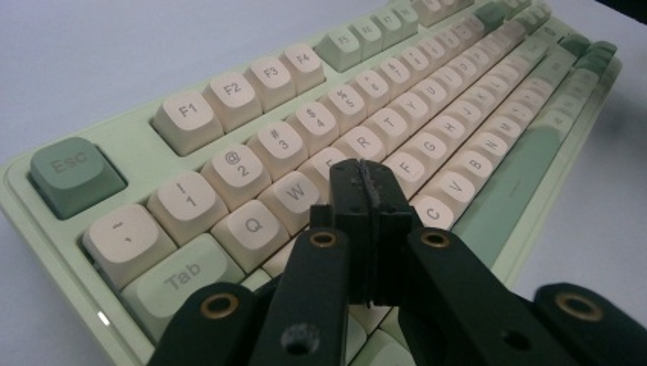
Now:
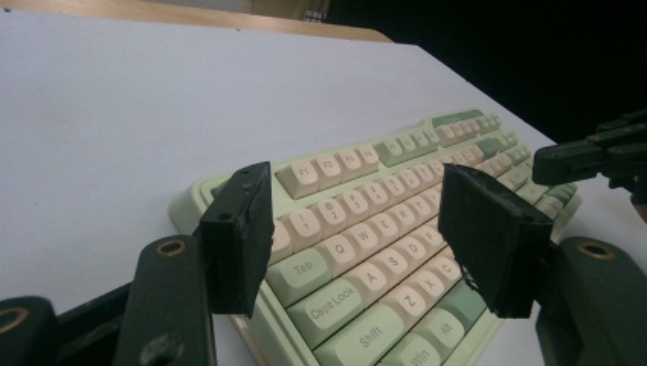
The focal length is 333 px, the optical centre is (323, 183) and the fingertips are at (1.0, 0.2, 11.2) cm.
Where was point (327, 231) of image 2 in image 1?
[232, 198]
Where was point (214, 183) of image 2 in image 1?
[23, 166]
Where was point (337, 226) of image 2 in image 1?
[251, 186]
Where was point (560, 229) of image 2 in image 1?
[597, 108]
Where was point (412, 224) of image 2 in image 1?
[379, 155]
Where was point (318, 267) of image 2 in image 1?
[211, 268]
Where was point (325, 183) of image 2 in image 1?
[234, 119]
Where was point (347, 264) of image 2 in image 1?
[268, 246]
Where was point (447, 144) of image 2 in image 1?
[432, 21]
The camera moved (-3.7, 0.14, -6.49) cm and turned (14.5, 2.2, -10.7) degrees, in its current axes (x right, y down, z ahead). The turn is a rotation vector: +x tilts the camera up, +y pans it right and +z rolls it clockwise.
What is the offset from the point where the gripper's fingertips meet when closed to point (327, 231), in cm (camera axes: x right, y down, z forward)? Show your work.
Match in image 1: (232, 198)
Lens distortion: small
Without the rotation = (232, 198) rotated by (-14.5, -2.2, 10.7) degrees = (205, 266)
Shift in x = 205 − 327 = -122 px
Pixels from centre = 205 − 323 = -118 px
Depth = (focal length × move right − pixels from centre × move ahead) ÷ shift = (333 × (-3.7) − (-118) × (-6.49)) ÷ (-122) = (-1232.1 − 765.82) ÷ (-122) = -1997.92 ÷ (-122) = 16.4 cm
Right of the camera = (x − centre x) × depth ÷ focal length = (327 − 323) × 16.4 ÷ 333 = 0.2 cm
Down from the camera = (y − centre y) × depth ÷ focal length = (231 − 183) × 16.4 ÷ 333 = 2.4 cm
From the fingertips = (right, down, depth) − fingertips = (0.2, 2.4, 16.4) − (1.0, 0.2, 11.2) = (-0.8, 2.2, 5.2) cm
Between the fingers? no
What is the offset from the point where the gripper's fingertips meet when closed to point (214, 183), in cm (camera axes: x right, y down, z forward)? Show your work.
Match in image 1: (23, 166)
Lens distortion: small
Without the rotation = (23, 166) rotated by (-14.5, -2.2, 10.7) degrees = (1, 192)
Shift in x = 1 − 214 = -213 px
Pixels from centre = 1 − 323 = -322 px
Depth = (focal length × move right − pixels from centre × move ahead) ÷ shift = (333 × (-3.7) − (-322) × (-6.49)) ÷ (-213) = (-1232.1 − 2089.78) ÷ (-213) = -3321.88 ÷ (-213) = 15.6 cm
Right of the camera = (x − centre x) × depth ÷ focal length = (214 − 323) × 15.6 ÷ 333 = -5.1 cm
Down from the camera = (y − centre y) × depth ÷ focal length = (183 − 183) × 15.6 ÷ 333 = 0.0 cm
From the fingertips = (right, down, depth) − fingertips = (-5.1, 0.0, 15.6) − (1.0, 0.2, 11.2) = (-6.1, -0.2, 4.4) cm
Between the fingers? no
